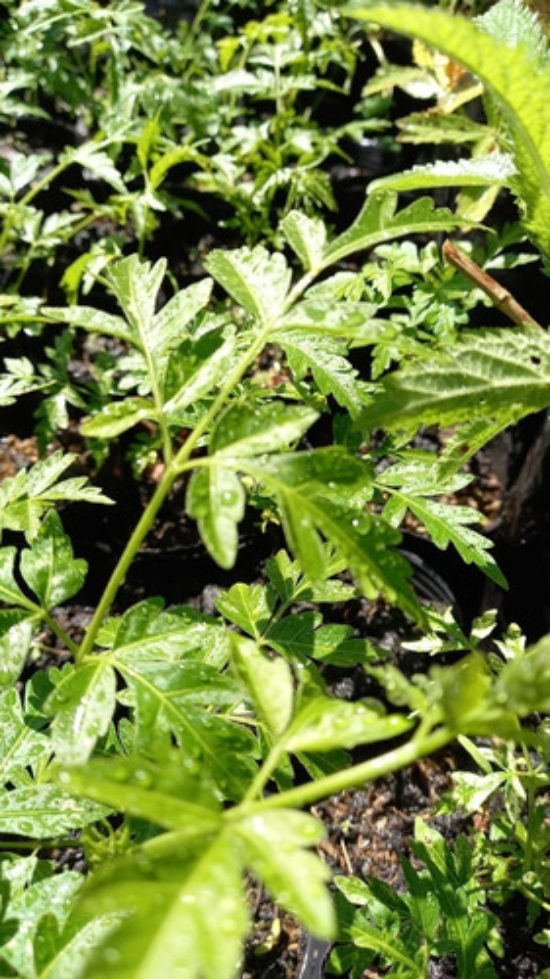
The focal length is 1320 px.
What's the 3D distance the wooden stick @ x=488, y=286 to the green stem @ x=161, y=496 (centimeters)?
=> 15.8
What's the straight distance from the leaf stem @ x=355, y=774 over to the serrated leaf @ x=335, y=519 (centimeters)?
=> 8.3
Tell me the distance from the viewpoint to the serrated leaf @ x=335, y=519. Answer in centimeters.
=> 39.7
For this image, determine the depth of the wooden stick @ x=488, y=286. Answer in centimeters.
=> 49.1
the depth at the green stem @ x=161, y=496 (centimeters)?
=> 41.6
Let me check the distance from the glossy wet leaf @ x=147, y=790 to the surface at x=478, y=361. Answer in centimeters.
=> 17.6
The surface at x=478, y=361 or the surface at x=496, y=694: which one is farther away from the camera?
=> surface at x=478, y=361
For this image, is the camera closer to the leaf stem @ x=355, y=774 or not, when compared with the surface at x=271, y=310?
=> yep
